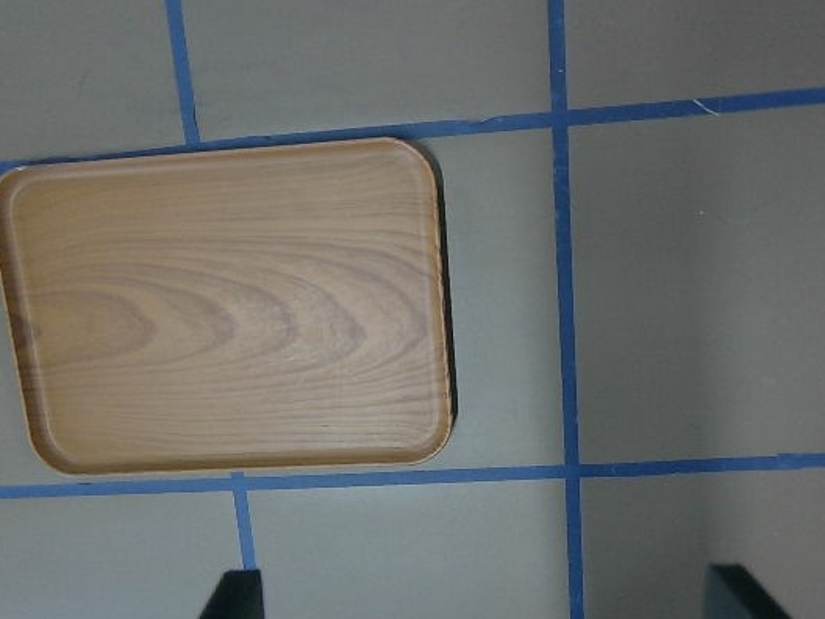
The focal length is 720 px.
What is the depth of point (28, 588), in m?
0.571
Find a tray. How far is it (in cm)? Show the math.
Position in the image: (222, 308)
Edge pixels: (11, 327), (445, 297)
Size in pixels = √((445 − 11)² + (327 − 297)²) = 435 px
Real size ≈ 31.5 cm
Depth = focal length × real size / size in pixels = 720 × 31.5 / 435 = 52.1 cm
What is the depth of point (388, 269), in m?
0.493
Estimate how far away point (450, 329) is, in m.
0.498
